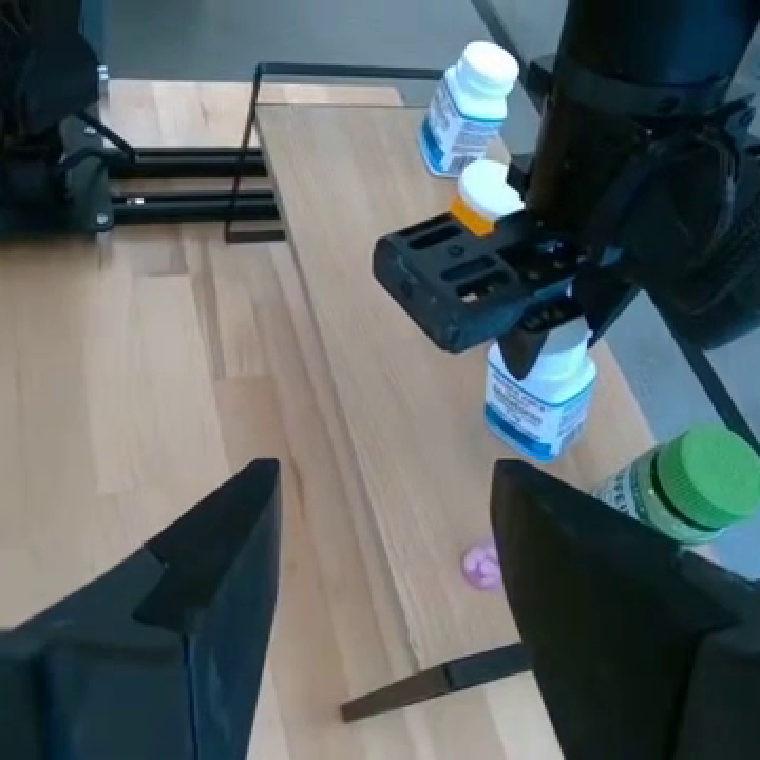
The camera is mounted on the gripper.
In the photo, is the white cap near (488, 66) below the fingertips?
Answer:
No
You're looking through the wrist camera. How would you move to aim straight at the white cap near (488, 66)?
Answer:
Right: 0.10 meters, up: 0.09 meters
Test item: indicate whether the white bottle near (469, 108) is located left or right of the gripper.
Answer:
Right
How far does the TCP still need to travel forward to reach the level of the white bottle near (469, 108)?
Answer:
0.41 meters
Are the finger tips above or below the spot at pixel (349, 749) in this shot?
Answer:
Above
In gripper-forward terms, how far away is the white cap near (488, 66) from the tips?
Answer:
0.40 meters
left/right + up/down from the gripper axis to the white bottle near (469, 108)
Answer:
Right: 0.09 meters, up: 0.06 meters
